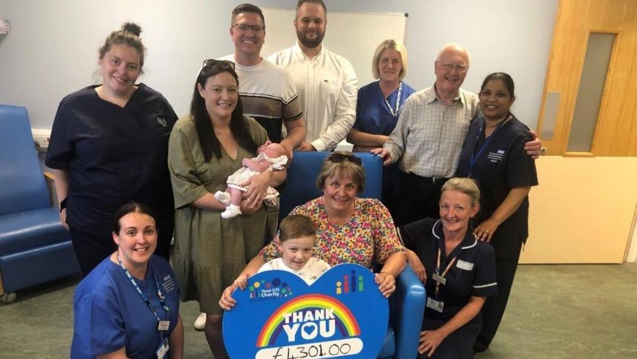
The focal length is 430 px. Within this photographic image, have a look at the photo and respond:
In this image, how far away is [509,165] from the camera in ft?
6.60

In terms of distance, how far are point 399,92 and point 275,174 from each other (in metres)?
1.11

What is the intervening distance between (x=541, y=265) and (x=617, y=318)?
81 cm

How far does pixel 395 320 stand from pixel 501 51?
2.58m

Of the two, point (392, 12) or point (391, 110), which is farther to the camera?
point (392, 12)

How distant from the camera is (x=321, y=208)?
181cm

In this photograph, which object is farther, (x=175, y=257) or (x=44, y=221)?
(x=44, y=221)

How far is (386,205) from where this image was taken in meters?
2.55

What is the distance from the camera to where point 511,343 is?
2477 millimetres

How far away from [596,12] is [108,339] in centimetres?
366

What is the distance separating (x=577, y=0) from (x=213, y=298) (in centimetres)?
322

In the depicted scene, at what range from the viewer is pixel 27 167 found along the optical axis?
3.07 m

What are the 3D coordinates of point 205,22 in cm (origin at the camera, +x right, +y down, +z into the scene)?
(-88, -122, 334)

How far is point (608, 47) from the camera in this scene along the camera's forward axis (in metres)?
3.24

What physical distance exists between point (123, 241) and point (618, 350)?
2.69m

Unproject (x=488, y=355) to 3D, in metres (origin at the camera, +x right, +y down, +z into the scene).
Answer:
(0.94, 0.97, 2.37)

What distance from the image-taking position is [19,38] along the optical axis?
332 centimetres

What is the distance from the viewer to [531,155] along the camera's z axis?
1.99 metres

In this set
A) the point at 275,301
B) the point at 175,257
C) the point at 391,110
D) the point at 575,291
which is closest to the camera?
the point at 275,301

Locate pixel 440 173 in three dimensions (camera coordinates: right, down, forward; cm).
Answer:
(63, -3, 223)

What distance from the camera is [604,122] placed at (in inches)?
133

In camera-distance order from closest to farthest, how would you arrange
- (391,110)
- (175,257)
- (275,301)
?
(275,301) < (175,257) < (391,110)

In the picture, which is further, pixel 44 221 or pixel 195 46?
pixel 195 46
